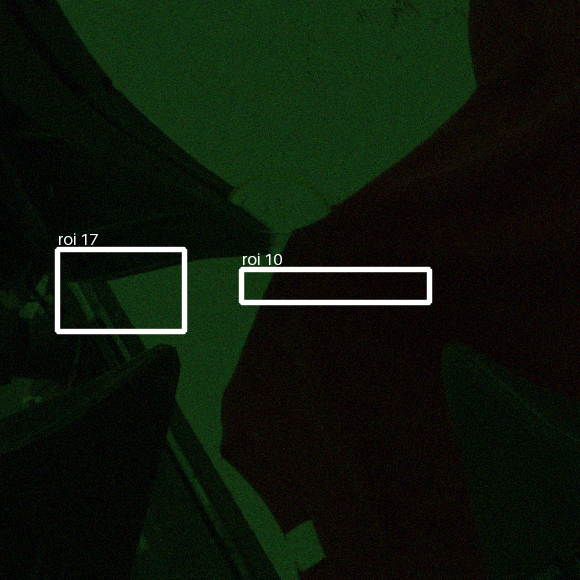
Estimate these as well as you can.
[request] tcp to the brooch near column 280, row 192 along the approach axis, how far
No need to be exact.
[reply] 65 millimeters ahead.
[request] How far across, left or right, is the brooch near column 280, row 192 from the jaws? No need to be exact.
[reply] About 11 millimeters left, I think.
